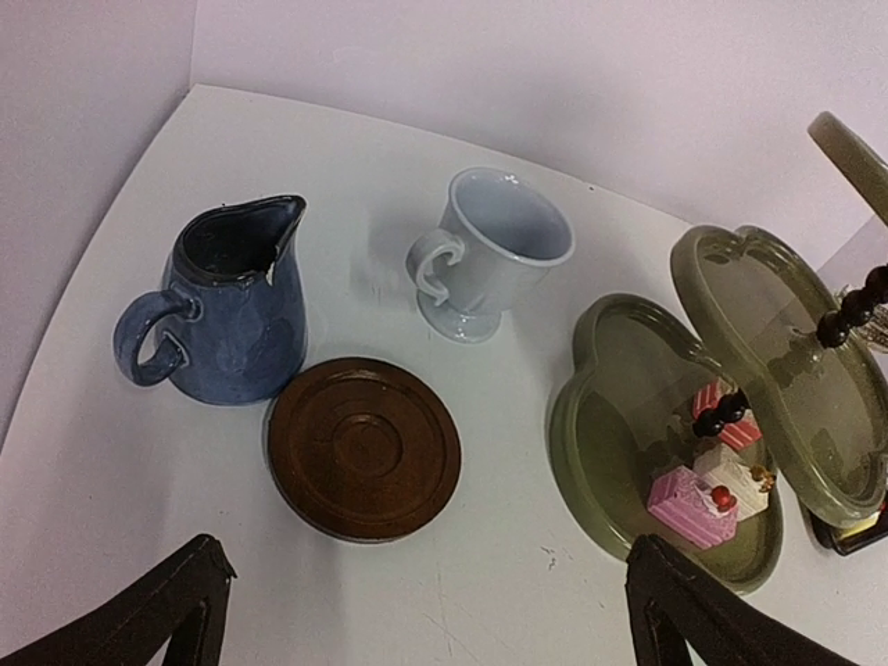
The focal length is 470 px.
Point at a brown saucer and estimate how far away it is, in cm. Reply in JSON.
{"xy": [365, 457], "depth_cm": 25.2}
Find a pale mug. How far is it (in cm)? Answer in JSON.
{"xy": [519, 235], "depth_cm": 31.9}
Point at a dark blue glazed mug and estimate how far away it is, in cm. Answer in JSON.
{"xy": [226, 318], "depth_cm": 20.7}
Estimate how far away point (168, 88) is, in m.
0.374
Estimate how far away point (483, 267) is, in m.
0.269
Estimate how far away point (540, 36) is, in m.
0.428
